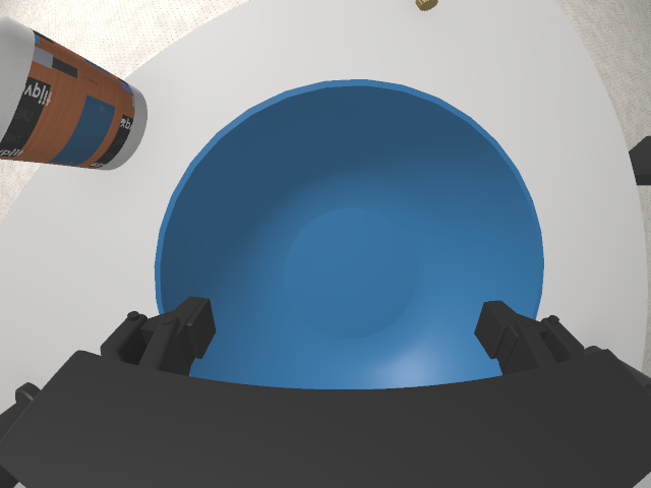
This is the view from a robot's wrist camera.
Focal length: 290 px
(1) I need to center on the point at (364,14). Shift left or right?
Solution: right
(2) If the gripper moves 40 mm in the direction it points, is it still short of the bowl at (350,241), or not? Answer yes or no.
Solution: Yes
(3) What's the vertical misalignment between the gripper heading and the bottle, seen in the wrist cam? Measure in millimeters.
Solution: 95 up
(4) What's the distance to the bottle from the camera position? Measure in millimeters. Leave out the unit.
Solution: 80
(5) I'm trying to aim at the point at (336,135) — tell me the sideways and up/down shift. Measure in millimeters.
Solution: 5 to the left, then 68 up
(6) How far away from the fingertips is the point at (25,226)? Measure in millimeters. Leave out the unit.
Solution: 284
(7) Relative to the TCP, is the bottle off to the right? Answer yes or no.
Solution: No
